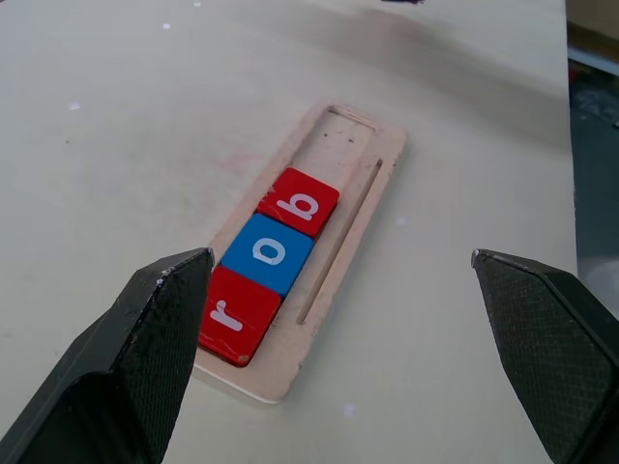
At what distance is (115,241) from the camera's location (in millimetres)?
171

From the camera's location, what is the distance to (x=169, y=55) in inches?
9.48

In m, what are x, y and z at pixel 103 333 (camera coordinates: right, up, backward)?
(-0.034, -0.017, -0.062)

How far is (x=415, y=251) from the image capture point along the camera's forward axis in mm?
191

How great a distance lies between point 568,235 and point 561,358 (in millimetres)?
178

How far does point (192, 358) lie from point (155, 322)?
0.075 ft

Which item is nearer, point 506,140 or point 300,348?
point 300,348

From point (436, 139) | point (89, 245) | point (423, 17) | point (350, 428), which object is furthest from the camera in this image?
point (423, 17)

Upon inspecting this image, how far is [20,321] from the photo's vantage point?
14.5cm

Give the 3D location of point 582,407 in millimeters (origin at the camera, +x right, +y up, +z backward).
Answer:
(46, -29, -63)

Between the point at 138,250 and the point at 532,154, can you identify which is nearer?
the point at 138,250

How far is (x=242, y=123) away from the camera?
0.222 meters

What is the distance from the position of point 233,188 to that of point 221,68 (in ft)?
0.317

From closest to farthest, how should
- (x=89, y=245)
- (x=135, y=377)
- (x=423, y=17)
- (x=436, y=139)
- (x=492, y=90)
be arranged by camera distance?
(x=135, y=377), (x=89, y=245), (x=436, y=139), (x=492, y=90), (x=423, y=17)

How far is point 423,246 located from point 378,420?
86 mm

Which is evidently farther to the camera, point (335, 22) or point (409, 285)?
point (335, 22)

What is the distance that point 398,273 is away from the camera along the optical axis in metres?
0.183

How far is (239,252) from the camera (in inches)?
6.55

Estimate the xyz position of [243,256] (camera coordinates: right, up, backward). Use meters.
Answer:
(-0.029, -0.010, -0.166)

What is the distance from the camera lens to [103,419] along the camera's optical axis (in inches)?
2.26

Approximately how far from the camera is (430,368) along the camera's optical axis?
16.0 centimetres

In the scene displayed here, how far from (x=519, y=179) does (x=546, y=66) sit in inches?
5.83

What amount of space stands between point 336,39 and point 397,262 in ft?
0.605
